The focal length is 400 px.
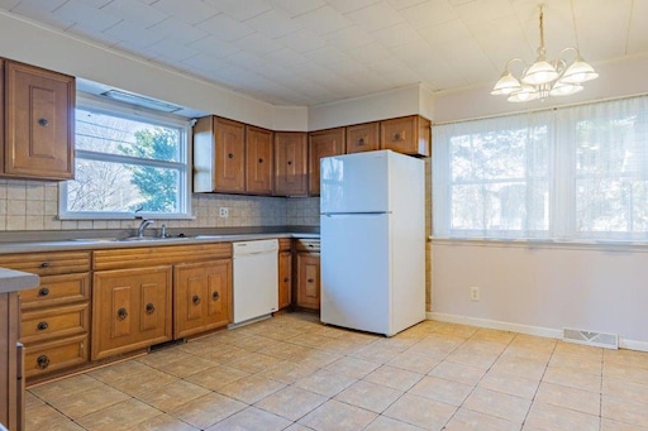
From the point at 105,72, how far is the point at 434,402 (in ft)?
10.5

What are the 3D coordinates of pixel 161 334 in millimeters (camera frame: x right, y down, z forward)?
(-1262, 924, 3205)

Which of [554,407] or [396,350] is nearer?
[554,407]

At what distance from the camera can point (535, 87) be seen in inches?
100

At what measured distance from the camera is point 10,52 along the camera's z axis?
2.60m

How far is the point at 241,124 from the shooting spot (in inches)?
165

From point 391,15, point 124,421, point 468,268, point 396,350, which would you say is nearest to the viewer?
point 124,421

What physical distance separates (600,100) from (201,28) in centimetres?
313

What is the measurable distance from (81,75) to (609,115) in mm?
4059

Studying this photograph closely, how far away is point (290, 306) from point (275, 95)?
7.53 ft

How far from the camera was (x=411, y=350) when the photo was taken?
3.17 m

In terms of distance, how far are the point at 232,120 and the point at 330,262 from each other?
68.5 inches

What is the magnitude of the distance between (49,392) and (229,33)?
2534mm

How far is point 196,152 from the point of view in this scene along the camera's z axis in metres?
4.05

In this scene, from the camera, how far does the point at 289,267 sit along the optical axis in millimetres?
4418

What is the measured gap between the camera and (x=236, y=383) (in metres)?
2.58

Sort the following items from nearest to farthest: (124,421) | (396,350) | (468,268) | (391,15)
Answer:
(124,421), (391,15), (396,350), (468,268)

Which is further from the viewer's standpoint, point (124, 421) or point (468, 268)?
point (468, 268)

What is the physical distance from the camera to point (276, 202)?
500cm

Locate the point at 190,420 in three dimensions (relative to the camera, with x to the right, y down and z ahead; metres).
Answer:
(-0.69, 1.06, 2.14)

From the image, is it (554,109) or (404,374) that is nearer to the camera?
(404,374)

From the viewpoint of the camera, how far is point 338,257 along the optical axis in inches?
152

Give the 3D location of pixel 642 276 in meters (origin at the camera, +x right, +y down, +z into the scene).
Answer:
(2.48, 0.47, 3.07)
